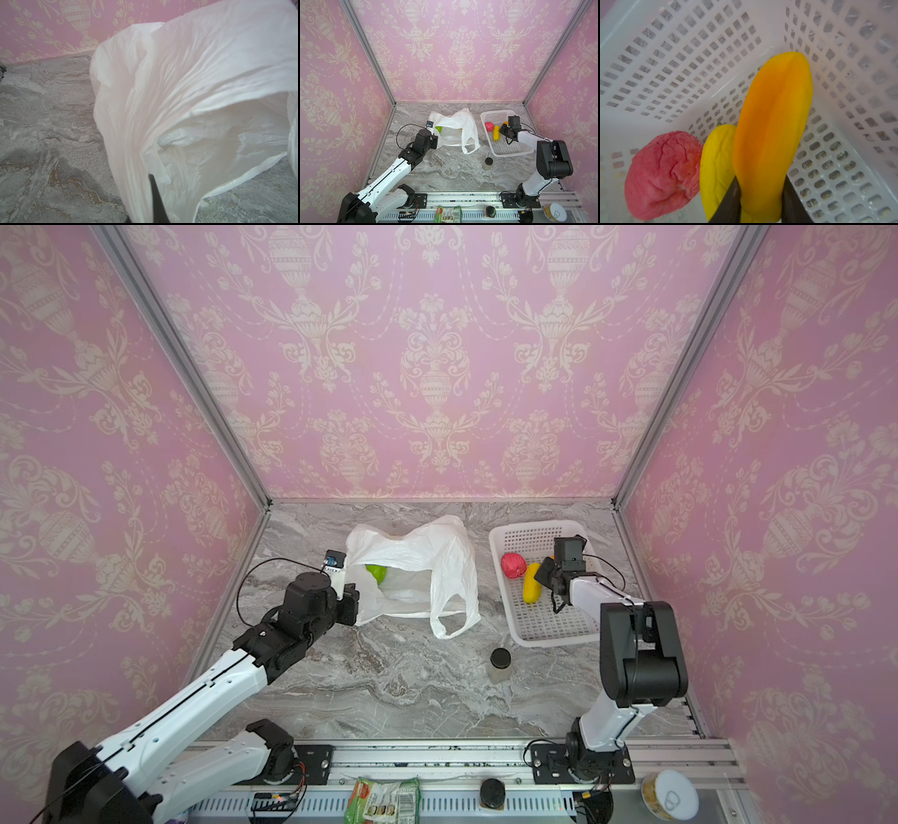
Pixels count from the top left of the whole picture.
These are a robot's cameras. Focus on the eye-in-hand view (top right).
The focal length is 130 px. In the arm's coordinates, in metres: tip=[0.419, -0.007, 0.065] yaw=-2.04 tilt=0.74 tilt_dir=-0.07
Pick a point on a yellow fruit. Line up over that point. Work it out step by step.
Yellow fruit: pixel (716, 164)
Where the gripper would land: (759, 180)
Gap right in the image ~ -0.026 m
Gap up in the image ~ 0.012 m
Image right, in the arm's axes = (cos(yaw), sin(yaw)) = (cos(-2.04), sin(-2.04)) = (-0.452, -0.892)
Image up, in the arm's axes = (-sin(yaw), cos(yaw)) = (0.892, -0.452)
Move = gap right * image right + gap up * image up = -0.026 * (-0.452, -0.892) + 0.012 * (0.892, -0.452) = (0.022, 0.018) m
Target = tip + move = (0.419, -0.007) + (0.022, 0.018) = (0.441, 0.011) m
Distance to move = sqrt(0.022**2 + 0.018**2) = 0.028 m
Lined up already (within 0.02 m)? 0.028 >= 0.02, so no
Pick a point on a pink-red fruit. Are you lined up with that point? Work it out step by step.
Pink-red fruit: pixel (662, 174)
Where the gripper would land: (759, 180)
Gap right in the image ~ -0.085 m
Gap up in the image ~ 0.001 m
Image right, in the arm's axes = (cos(yaw), sin(yaw)) = (cos(-2.04), sin(-2.04)) = (-0.452, -0.892)
Image up, in the arm's axes = (-sin(yaw), cos(yaw)) = (0.892, -0.452)
Move = gap right * image right + gap up * image up = -0.085 * (-0.452, -0.892) + 0.001 * (0.892, -0.452) = (0.039, 0.075) m
Target = tip + move = (0.419, -0.007) + (0.039, 0.075) = (0.458, 0.068) m
Distance to move = sqrt(0.039**2 + 0.075**2) = 0.085 m
Lined up (within 0.02 m)? 0.085 >= 0.02, so no
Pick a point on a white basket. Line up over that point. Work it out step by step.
White basket: pixel (678, 67)
Where the gripper would land: (759, 180)
Gap right in the image ~ -0.083 m
Gap up in the image ~ 0.096 m
Image right, in the arm's axes = (cos(yaw), sin(yaw)) = (cos(-2.04), sin(-2.04)) = (-0.452, -0.892)
Image up, in the arm's axes = (-sin(yaw), cos(yaw)) = (0.892, -0.452)
Move = gap right * image right + gap up * image up = -0.083 * (-0.452, -0.892) + 0.096 * (0.892, -0.452) = (0.123, 0.031) m
Target = tip + move = (0.419, -0.007) + (0.123, 0.031) = (0.542, 0.024) m
Distance to move = sqrt(0.123**2 + 0.031**2) = 0.127 m
Lined up already (within 0.02 m)? 0.127 >= 0.02, so no
